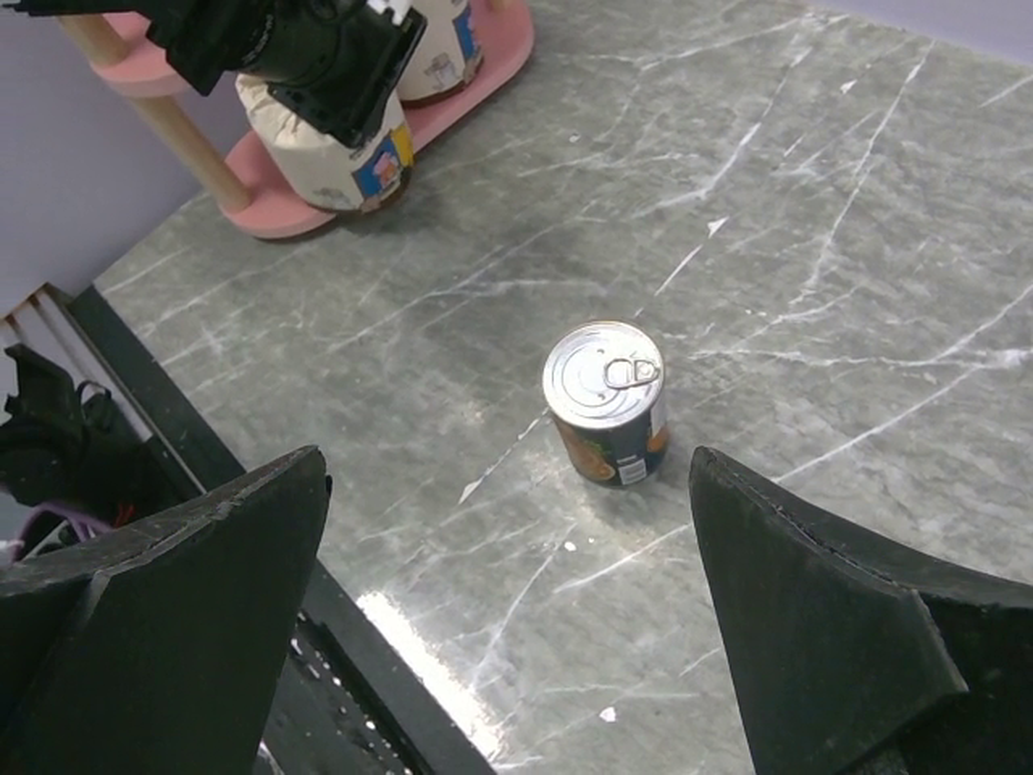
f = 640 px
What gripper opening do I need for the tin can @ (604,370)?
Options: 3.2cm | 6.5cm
6.5cm
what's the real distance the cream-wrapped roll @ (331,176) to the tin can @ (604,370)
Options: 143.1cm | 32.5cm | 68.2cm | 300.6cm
32.5cm
